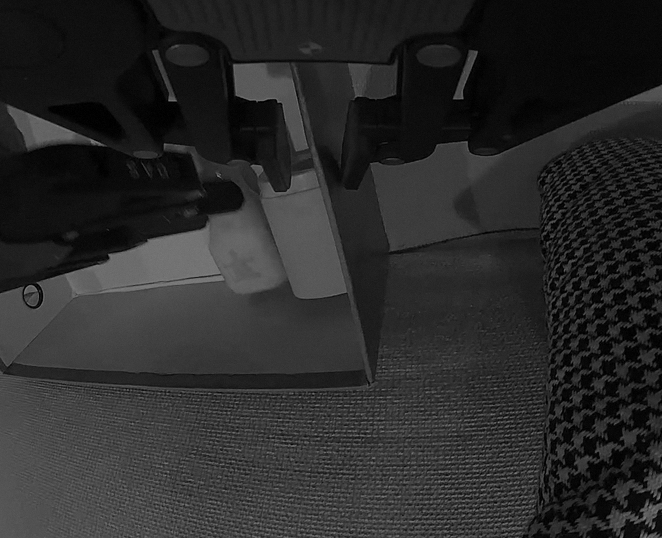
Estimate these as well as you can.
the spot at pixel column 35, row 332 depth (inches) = 11.1
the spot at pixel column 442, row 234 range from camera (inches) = 9.1
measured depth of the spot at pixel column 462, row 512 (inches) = 6.0
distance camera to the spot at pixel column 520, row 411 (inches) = 6.7
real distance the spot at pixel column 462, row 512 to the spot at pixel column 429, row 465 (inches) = 1.1
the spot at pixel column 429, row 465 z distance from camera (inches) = 6.7
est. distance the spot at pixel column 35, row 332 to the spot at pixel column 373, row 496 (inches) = 11.2
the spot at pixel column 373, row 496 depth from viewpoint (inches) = 6.6
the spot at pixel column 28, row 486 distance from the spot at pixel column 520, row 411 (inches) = 12.1
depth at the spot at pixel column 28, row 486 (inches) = 8.3
